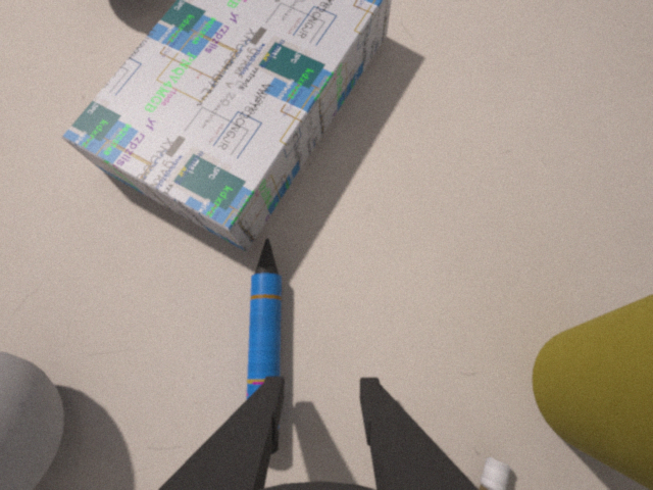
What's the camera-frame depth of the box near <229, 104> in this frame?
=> 19.6 centimeters
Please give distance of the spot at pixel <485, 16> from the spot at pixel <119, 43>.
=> 22.7 centimeters
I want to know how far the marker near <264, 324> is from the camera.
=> 18.5 centimeters
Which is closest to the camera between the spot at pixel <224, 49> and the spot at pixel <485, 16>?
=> The spot at pixel <224, 49>
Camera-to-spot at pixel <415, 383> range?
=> 18.9 centimeters
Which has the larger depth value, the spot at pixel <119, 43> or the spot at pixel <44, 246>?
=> The spot at pixel <119, 43>
